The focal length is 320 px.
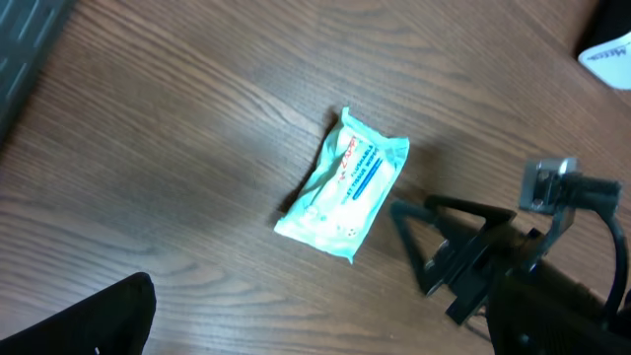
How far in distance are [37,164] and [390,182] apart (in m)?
0.281

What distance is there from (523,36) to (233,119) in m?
0.311

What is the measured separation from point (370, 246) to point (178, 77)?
234mm

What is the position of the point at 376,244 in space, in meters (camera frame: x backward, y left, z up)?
(-0.328, -0.060, -0.067)

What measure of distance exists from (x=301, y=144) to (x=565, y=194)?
0.198 metres

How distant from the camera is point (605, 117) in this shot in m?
0.384

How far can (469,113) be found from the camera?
0.332 meters

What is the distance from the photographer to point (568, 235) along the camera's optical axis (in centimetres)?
40.0

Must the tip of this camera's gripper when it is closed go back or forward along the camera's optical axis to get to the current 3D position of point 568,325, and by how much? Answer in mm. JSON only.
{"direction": "back", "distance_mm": 30}

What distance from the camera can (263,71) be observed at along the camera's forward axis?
0.272m

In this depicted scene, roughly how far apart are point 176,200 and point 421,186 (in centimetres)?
23.5

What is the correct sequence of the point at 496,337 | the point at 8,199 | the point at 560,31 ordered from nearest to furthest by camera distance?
the point at 496,337 → the point at 8,199 → the point at 560,31

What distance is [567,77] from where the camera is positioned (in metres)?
0.358

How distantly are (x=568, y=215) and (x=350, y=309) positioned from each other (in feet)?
0.694

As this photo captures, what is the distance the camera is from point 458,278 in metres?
0.226

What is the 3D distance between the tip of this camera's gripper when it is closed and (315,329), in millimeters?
261

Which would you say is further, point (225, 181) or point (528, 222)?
point (528, 222)

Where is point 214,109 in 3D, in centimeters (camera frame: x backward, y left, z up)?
(-26.6, 8.6, 5.7)

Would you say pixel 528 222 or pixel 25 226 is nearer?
pixel 25 226

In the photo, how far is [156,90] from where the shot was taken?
9.94 inches

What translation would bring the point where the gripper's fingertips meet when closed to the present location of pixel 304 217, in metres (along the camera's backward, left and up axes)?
(-0.176, 0.010, 0.001)

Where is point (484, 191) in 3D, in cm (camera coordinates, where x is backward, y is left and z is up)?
(-35.3, -18.6, -1.5)

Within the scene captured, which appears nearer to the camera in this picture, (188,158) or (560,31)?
(188,158)

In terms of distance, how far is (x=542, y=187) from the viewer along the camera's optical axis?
0.691ft

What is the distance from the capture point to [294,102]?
283 millimetres

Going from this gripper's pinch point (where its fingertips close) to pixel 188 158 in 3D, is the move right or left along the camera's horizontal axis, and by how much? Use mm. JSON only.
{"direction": "left", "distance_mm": 106}

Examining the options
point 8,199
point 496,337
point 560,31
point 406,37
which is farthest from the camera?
point 560,31
